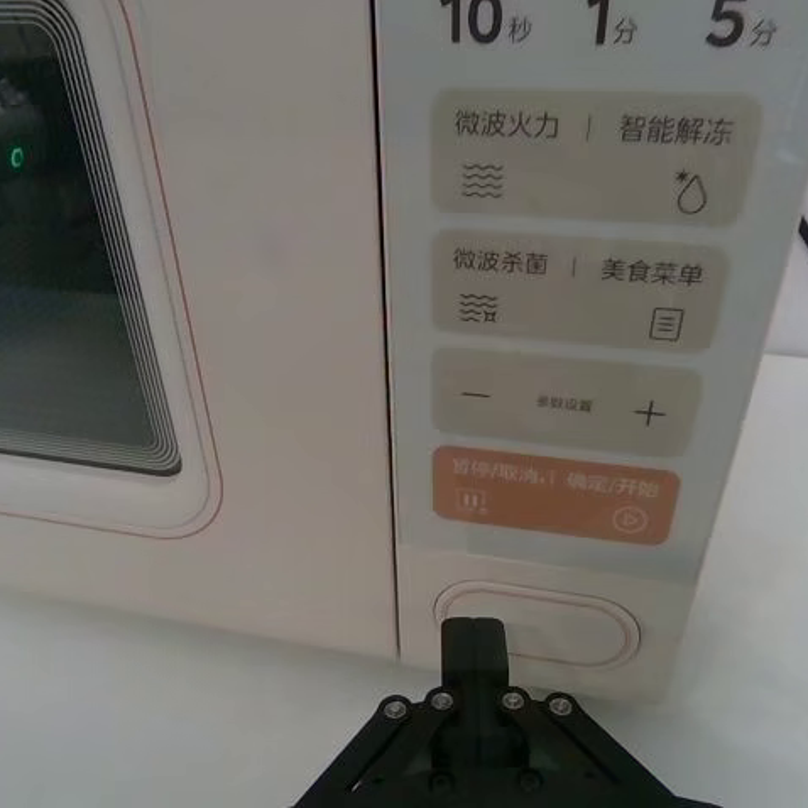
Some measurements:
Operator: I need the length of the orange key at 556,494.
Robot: Roughly 5.9cm at its longest.
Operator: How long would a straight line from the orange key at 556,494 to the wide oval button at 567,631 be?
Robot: Close to 4.9cm.
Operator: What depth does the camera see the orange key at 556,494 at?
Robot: 16.3cm from the camera.
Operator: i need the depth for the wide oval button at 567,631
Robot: I'd say 18.7cm.
